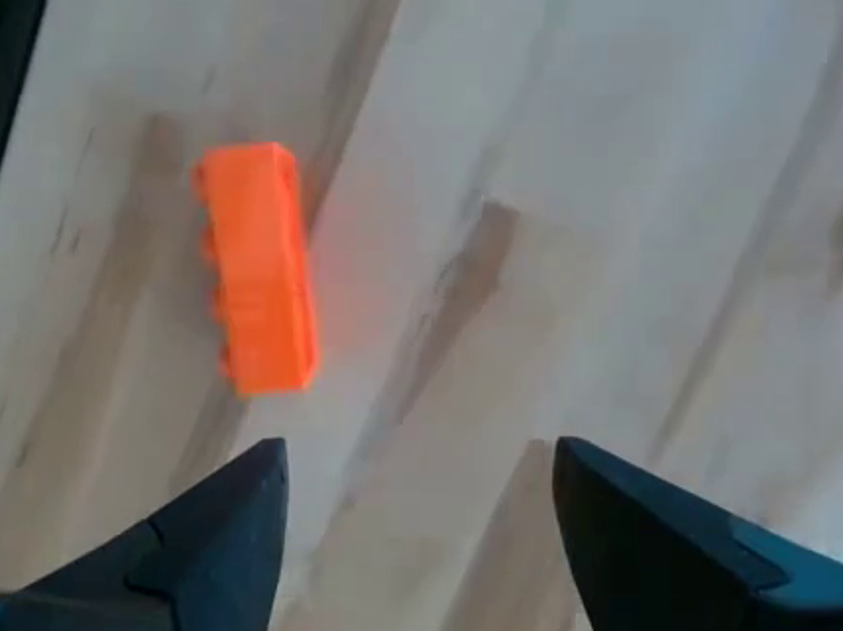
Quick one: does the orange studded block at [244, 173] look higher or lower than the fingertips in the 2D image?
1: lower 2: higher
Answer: 2
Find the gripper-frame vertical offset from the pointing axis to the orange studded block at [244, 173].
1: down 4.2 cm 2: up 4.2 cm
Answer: 2
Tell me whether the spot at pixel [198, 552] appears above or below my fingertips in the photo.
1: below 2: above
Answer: 1
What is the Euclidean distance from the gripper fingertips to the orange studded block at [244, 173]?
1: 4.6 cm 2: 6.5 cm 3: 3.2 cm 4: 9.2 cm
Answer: 4
